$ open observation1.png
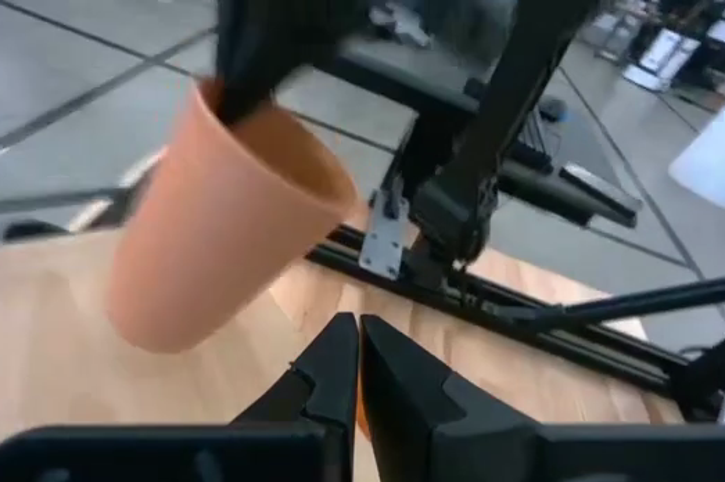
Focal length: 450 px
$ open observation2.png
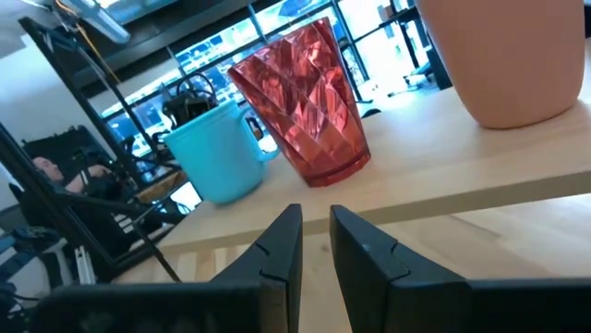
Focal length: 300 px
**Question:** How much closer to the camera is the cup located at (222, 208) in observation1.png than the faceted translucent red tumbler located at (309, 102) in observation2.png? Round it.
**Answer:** 0.04 meters

